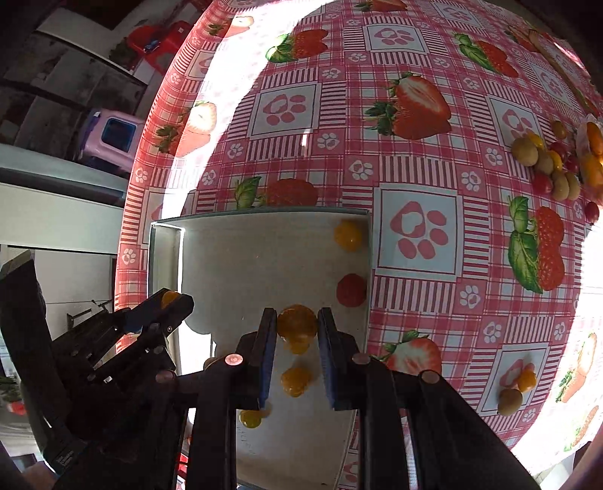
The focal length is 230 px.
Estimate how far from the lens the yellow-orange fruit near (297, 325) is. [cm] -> 11.6 centimeters
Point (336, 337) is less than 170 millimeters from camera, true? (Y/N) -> Y
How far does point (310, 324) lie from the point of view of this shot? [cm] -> 11.6 centimeters
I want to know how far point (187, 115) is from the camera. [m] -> 0.237 meters
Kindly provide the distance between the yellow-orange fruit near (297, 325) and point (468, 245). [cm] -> 14.2 centimeters
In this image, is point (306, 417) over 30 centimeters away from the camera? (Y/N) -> N
